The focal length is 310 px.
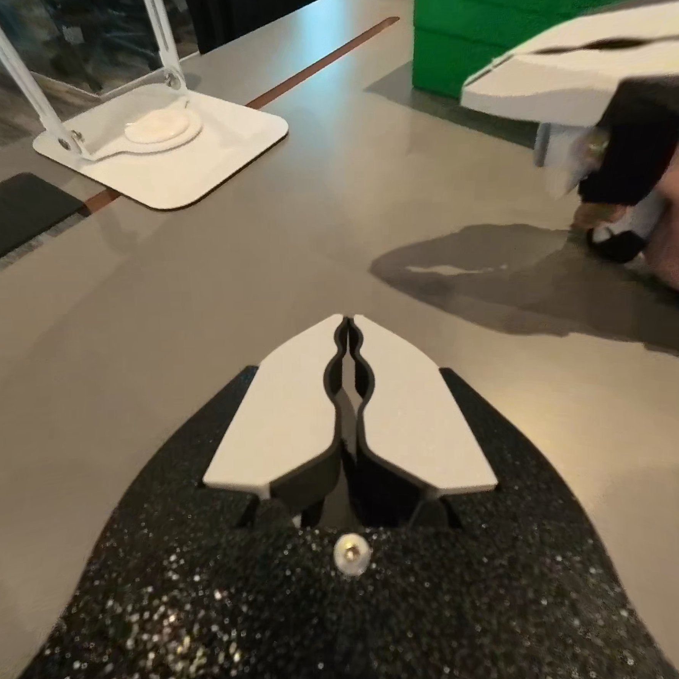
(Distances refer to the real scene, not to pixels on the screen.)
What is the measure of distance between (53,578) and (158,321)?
13.3 centimetres

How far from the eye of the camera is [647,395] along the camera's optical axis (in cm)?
16.0

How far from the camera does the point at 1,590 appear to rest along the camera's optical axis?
0.13m

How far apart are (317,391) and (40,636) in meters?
0.16

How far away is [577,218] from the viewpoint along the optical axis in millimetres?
176

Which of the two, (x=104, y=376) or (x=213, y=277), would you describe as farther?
(x=213, y=277)

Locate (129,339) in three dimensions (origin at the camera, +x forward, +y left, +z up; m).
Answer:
(0.198, 0.131, 0.000)

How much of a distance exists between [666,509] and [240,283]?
0.26m

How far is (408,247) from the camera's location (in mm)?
226

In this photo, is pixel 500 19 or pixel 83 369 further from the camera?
pixel 500 19

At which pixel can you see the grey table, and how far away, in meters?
[259, 250], 0.232 meters

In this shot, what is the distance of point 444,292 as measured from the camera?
0.20 meters

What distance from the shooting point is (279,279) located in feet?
0.71

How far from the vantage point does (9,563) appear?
0.14m

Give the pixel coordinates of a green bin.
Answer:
(478, 19)

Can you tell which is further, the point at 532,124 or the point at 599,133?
the point at 532,124

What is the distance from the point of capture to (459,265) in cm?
21.4

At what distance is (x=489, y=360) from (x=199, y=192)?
0.26 m

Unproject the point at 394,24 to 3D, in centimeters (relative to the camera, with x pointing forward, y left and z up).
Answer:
(46.6, -8.4, 47.8)
